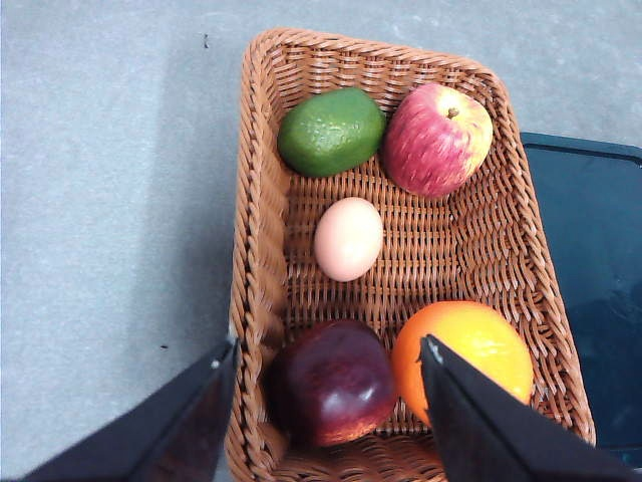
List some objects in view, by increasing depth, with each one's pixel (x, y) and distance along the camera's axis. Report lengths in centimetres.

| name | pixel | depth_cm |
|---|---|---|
| red apple | [335, 384] | 22.3 |
| orange fruit | [478, 333] | 25.0 |
| red apple | [438, 136] | 29.3 |
| green avocado | [335, 132] | 29.6 |
| brown wicker basket | [485, 242] | 32.4 |
| dark blue tray | [589, 194] | 40.5 |

